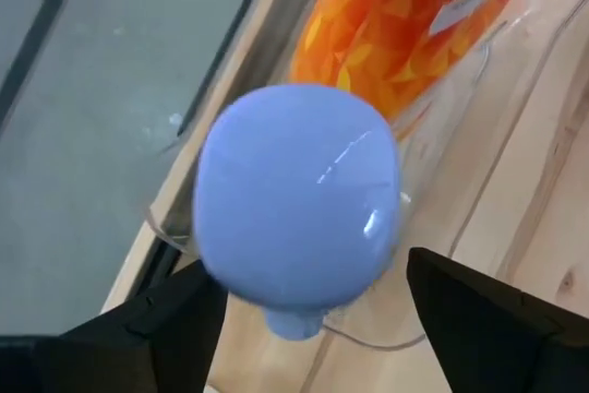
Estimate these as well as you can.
Getting the TCP in line with the purple bottle takes 1 centimeter left and 3 centimeters up.
